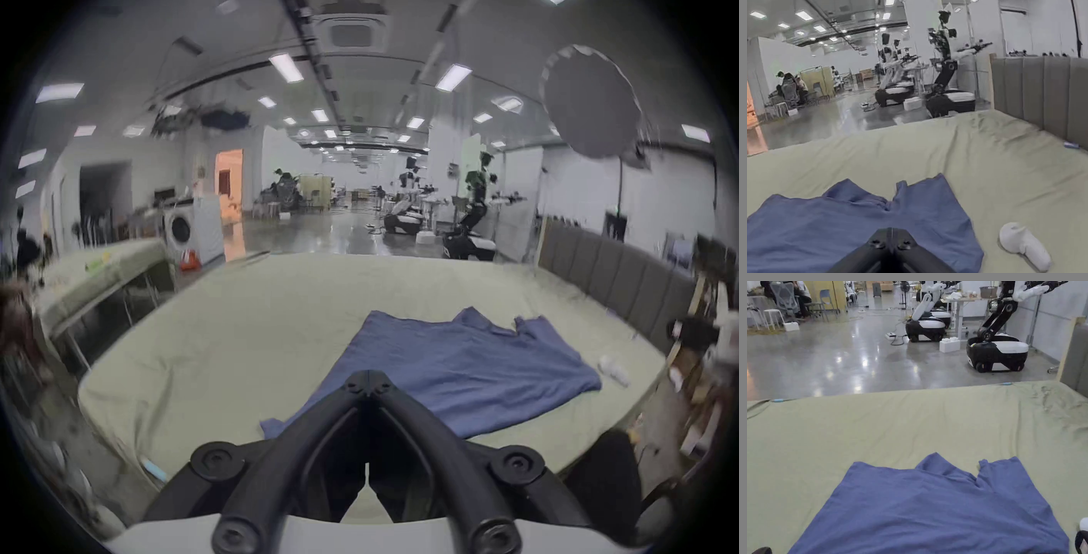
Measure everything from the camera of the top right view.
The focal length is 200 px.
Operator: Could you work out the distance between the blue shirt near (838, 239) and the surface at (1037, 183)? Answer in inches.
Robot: I get 22.3 in.
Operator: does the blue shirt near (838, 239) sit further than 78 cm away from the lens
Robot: no
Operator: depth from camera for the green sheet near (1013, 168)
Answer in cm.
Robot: That's 62.7 cm.
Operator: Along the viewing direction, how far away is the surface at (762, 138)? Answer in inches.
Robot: Close to 136.9 in.
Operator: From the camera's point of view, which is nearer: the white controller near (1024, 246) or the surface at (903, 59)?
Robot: The white controller near (1024, 246), it seems.
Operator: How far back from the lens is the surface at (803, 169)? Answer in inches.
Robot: Roughly 31.1 in.
